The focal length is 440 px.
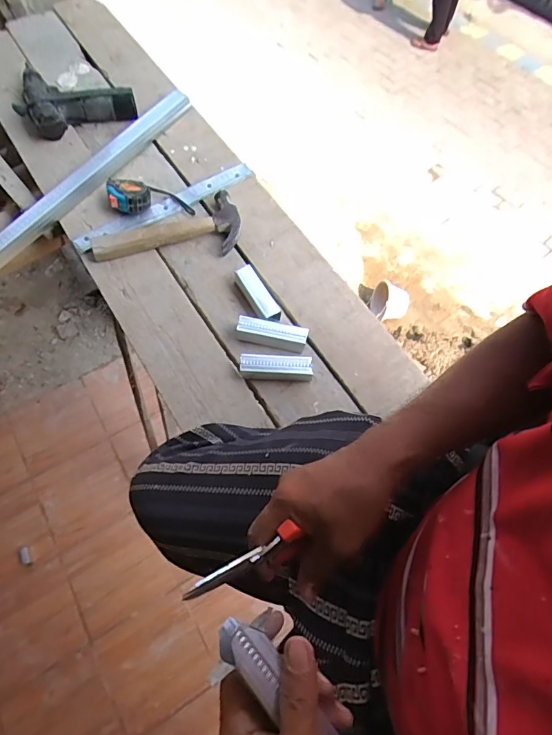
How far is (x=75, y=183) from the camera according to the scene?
79.5 cm

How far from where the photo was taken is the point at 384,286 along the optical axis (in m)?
2.494

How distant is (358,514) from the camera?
0.348 metres

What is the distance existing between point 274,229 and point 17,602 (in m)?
1.936

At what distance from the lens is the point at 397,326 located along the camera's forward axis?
8.611 feet

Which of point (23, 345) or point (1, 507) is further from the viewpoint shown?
point (23, 345)

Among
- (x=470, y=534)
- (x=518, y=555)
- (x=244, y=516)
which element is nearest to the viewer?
(x=518, y=555)

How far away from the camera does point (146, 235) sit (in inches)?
28.69

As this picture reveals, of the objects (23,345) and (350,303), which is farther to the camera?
(23,345)

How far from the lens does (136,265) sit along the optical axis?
73.8 cm

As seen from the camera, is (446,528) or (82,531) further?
(82,531)

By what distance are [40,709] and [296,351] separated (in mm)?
1884

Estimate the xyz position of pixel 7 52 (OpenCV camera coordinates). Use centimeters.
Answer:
(-59.3, -69.6, 97.1)

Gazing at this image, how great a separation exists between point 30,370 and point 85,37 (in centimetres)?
169.8

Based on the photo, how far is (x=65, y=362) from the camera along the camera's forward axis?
227.6 centimetres

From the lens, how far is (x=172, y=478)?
0.516 m

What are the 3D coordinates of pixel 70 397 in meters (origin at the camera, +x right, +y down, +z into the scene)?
(-1.056, 0.154, 2.266)

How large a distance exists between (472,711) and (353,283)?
2.744m

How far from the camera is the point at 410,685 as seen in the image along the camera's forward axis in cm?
31.9

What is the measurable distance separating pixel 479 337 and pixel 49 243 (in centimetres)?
229.6

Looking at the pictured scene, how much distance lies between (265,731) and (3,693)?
1.963 m

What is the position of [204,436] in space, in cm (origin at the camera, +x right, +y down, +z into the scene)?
(-9.6, 9.2, 59.1)

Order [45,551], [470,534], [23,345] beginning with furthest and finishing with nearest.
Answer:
[23,345]
[45,551]
[470,534]
